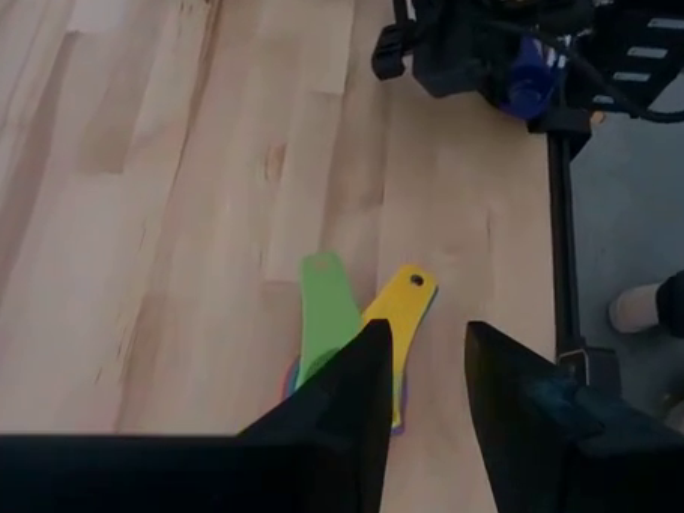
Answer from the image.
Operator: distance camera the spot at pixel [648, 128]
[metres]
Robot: about 1.343 m
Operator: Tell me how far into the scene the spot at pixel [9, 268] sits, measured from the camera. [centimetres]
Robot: about 42.2 cm
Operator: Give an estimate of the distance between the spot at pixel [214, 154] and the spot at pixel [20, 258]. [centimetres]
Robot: about 17.8 cm
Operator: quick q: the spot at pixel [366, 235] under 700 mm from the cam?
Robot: yes
